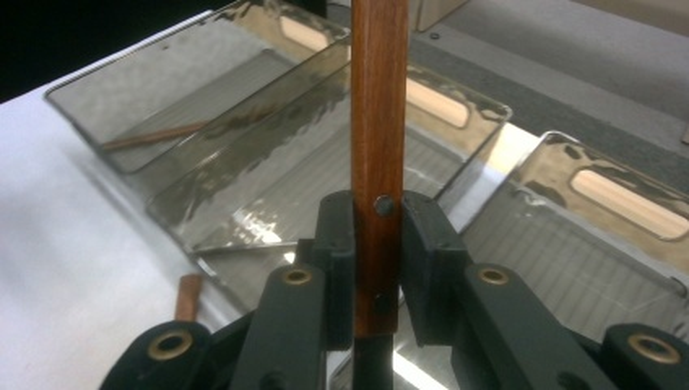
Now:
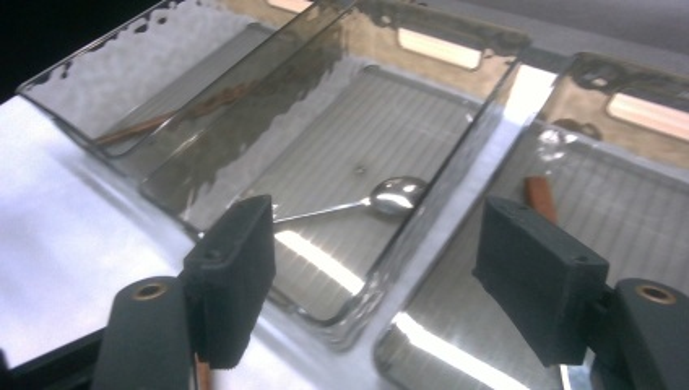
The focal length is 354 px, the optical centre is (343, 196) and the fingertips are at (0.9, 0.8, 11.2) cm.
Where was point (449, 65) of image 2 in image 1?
[440, 120]
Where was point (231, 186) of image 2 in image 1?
[228, 206]
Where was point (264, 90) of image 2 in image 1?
[271, 124]
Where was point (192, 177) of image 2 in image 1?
[193, 196]
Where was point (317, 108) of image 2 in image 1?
[316, 142]
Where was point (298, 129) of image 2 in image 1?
[295, 160]
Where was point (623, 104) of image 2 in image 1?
[584, 181]
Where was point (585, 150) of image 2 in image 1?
[550, 214]
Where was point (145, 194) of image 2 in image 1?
[150, 212]
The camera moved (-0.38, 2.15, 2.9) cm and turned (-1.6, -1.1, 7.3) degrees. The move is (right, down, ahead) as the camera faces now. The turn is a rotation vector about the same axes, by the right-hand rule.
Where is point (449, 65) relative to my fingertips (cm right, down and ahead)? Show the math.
In image 1: (440, 120)
Lens distortion: small
Corrected for the turn = (440, 120) rotated by (1.6, 1.1, -7.3) degrees = (437, 97)
Disparity in y = 97 - 65 = 32 px
Pixels from centre = 97 - 196 = -99 px
Depth = (focal length * move down - pixels from centre * move ahead) / disparity = (354 * 2.15 - (-99) * 2.9) / 32 = (761.1 - (-287.1)) / 32 = 1048.2 / 32 = 32.8 cm
Right of the camera = (x - centre x) * depth / focal length = (449 - 343) * 32.8 / 354 = 9.8 cm
Down from the camera = (y - centre y) * depth / focal length = (65 - 196) * 32.8 / 354 = -12.1 cm
Offset = (right, down, depth) - fingertips = (9.8, -12.1, 32.8) - (0.9, 0.8, 11.2) = (8.9, -12.9, 21.6) cm
Between the fingers? no
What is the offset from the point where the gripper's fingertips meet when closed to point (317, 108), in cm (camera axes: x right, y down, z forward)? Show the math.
In image 1: (316, 142)
Lens distortion: small
Corrected for the turn = (316, 142) rotated by (1.6, 1.1, -7.3) degrees = (315, 135)
Disparity in y = 135 - 108 = 27 px
Pixels from centre = 135 - 196 = -61 px
Depth = (focal length * move down - pixels from centre * move ahead) / disparity = (354 * 2.15 - (-61) * 2.9) / 27 = (761.1 - (-176.9)) / 27 = 938 / 27 = 34.7 cm
Right of the camera = (x - centre x) * depth / focal length = (317 - 343) * 34.7 / 354 = -2.5 cm
Down from the camera = (y - centre y) * depth / focal length = (108 - 196) * 34.7 / 354 = -8.6 cm
Offset = (right, down, depth) - fingertips = (-2.5, -8.6, 34.7) - (0.9, 0.8, 11.2) = (-3.4, -9.4, 23.5) cm
Between the fingers? no
